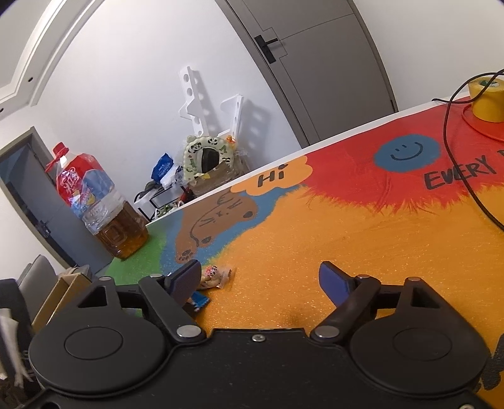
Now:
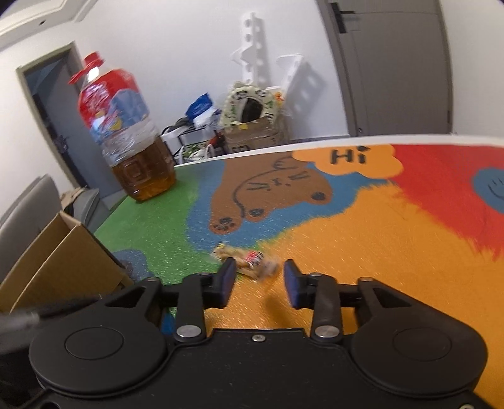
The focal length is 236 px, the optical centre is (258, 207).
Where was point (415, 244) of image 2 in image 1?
[320, 224]
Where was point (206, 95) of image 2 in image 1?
[166, 155]
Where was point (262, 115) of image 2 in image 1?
[220, 161]
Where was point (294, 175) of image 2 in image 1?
[231, 205]
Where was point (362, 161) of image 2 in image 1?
[281, 177]
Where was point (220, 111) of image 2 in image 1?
[182, 167]
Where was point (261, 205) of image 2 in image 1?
[209, 234]
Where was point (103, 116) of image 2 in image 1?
[79, 194]
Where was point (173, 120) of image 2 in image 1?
[142, 186]
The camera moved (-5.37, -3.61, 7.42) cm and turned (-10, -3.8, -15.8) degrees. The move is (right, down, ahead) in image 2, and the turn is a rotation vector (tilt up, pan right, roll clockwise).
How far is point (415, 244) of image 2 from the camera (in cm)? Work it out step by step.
Match in image 1: (320, 224)
Lens distortion: too large to triangulate
Depth ≈ 16.6 cm
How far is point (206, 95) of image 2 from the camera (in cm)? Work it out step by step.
Match in image 1: (166, 155)
Lens distortion: too large to triangulate
Depth ≈ 179.0 cm
